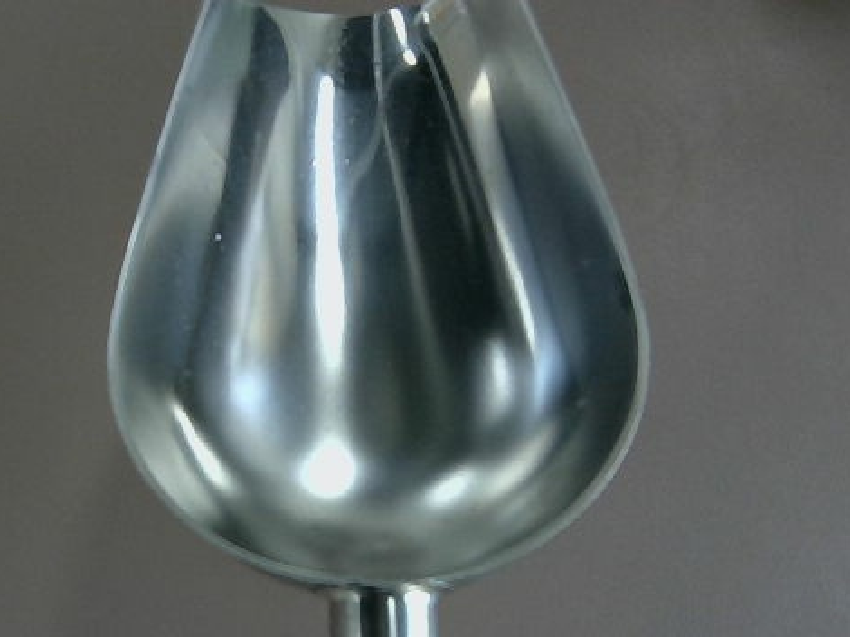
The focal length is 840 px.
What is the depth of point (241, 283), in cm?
17.1
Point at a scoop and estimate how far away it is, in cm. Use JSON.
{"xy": [378, 335], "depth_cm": 17.0}
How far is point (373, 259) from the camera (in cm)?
17.3
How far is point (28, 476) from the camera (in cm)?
30.4
